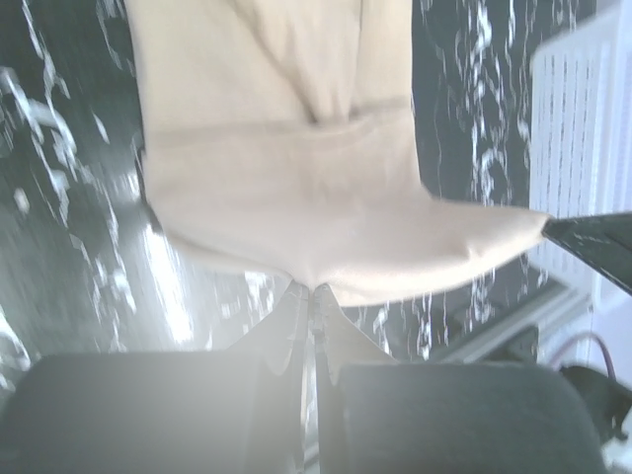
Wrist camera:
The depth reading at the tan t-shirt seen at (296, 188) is 288 mm.
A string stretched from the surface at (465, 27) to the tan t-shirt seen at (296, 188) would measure 265 mm.
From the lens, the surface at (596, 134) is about 411 mm away.
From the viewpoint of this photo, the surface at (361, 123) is 319 mm away.
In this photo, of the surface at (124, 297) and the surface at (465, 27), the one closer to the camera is the surface at (124, 297).
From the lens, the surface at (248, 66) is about 263 mm away.
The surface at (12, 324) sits 221 mm from the camera.
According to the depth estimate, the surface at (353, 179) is 322 mm from the camera.
